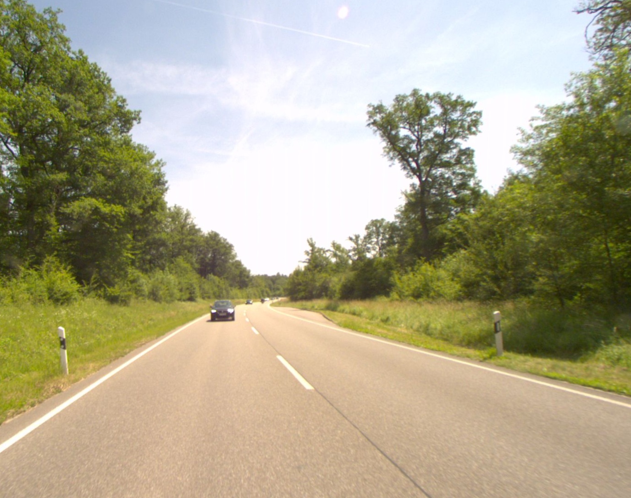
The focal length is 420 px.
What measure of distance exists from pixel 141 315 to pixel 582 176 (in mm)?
26377

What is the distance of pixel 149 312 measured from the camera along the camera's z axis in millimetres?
35458

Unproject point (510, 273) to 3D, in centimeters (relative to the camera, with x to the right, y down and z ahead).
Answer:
(1017, 156, 2600)

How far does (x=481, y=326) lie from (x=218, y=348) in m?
9.69

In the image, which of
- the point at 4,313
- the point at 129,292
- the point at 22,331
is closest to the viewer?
the point at 22,331

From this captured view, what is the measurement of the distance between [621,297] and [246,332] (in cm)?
1394

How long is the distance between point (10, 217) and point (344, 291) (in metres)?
42.9

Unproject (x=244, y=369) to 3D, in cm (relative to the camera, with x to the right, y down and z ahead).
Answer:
(-166, 275, 914)

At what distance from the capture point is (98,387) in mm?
7283

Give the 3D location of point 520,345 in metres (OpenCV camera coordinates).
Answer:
(6.04, 3.10, 14.41)

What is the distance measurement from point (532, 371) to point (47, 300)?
22.4 metres

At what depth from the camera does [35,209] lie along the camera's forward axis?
37.3 meters

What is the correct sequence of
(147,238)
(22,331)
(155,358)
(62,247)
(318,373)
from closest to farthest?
(318,373) → (155,358) → (22,331) → (62,247) → (147,238)

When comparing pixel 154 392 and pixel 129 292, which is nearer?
pixel 154 392

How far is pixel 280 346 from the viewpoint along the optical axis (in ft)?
45.3

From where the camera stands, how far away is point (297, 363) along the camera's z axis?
10276 millimetres

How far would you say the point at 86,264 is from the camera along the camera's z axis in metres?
33.7

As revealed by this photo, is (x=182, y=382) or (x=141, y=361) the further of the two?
(x=141, y=361)

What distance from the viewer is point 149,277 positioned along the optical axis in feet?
206

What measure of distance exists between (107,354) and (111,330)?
344 inches

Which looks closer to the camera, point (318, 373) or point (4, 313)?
point (318, 373)

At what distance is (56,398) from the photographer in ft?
20.4

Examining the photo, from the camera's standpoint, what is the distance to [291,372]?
8.85 m
